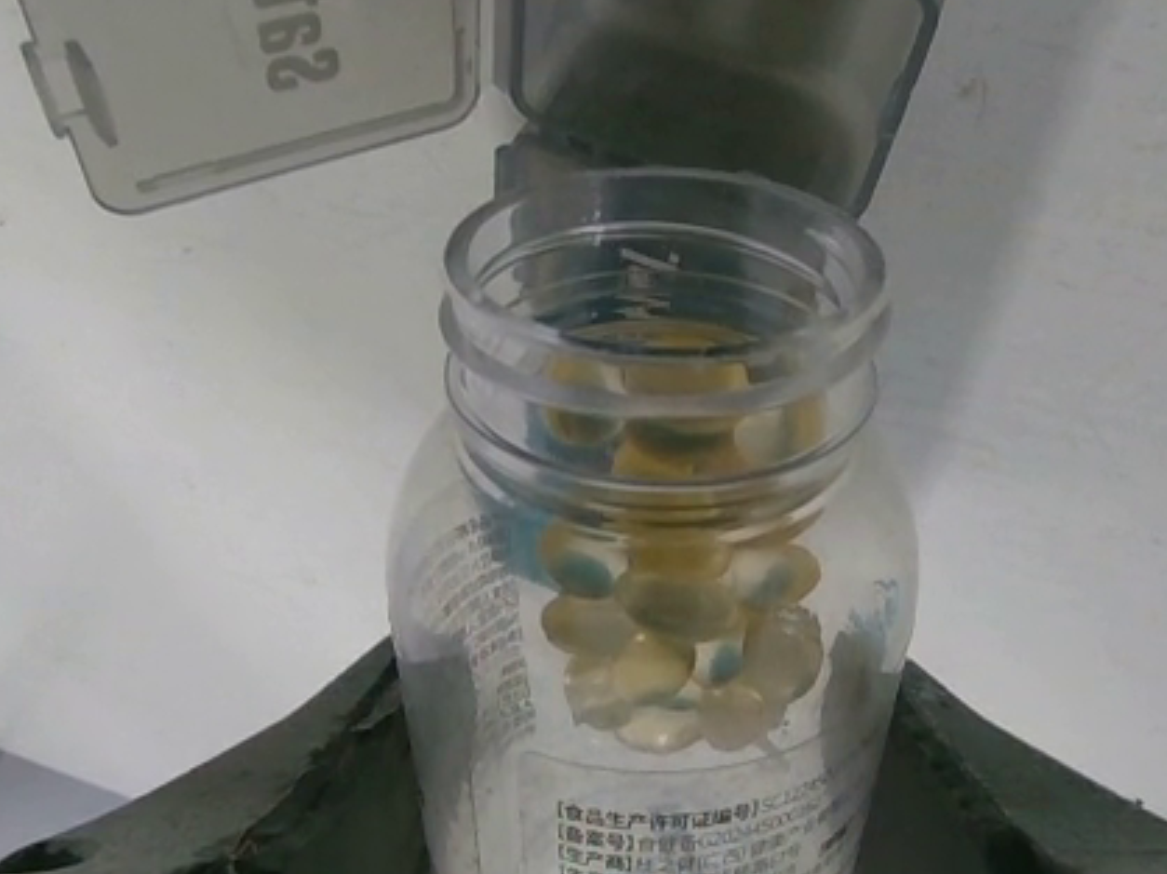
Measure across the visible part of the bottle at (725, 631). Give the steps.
True size ≈ 4.9 cm
Edge pixels: (395, 631), (908, 631)
Size in the image = 908 - 395 = 513 px
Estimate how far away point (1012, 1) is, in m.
0.11
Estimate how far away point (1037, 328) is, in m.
0.14
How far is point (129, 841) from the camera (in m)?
0.07
